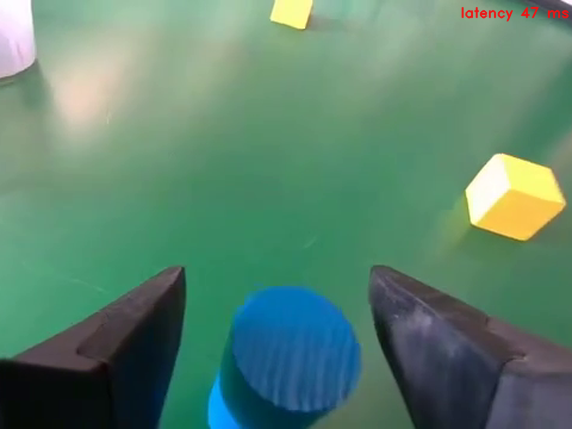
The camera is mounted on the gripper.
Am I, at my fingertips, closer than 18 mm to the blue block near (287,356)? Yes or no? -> no
